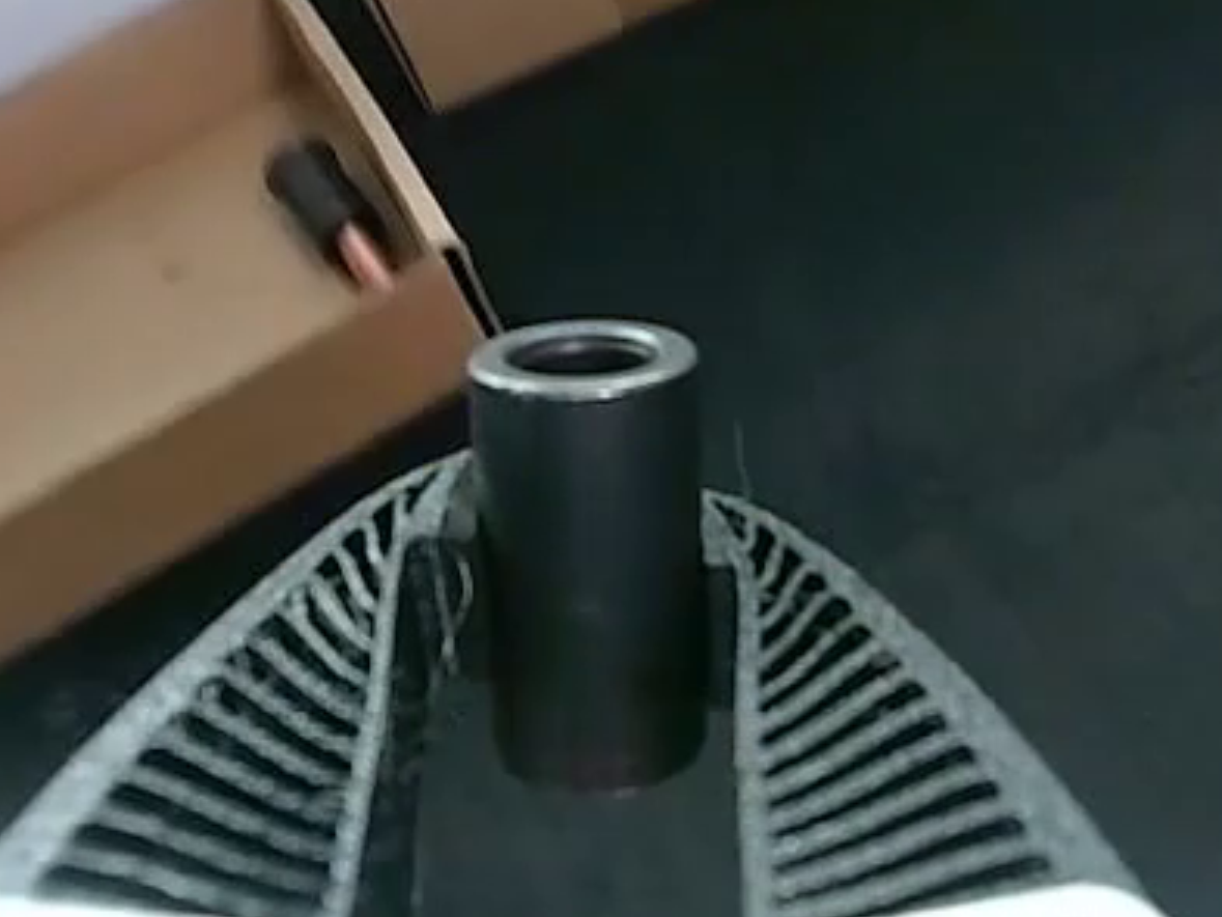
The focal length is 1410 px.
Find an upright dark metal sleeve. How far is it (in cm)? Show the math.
Location: (583, 595)
Endpoints: (484, 560), (702, 550)
Apparent span = sqrt((702 - 484)^2 + (560 - 550)^2) = 218 px
True span: about 1.9 cm
Distance from the camera = focal length * true span / apparent span = 1410 * 1.9 / 218 = 12.3 cm
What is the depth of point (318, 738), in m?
0.097
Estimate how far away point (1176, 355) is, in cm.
29.0
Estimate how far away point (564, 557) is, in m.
0.119
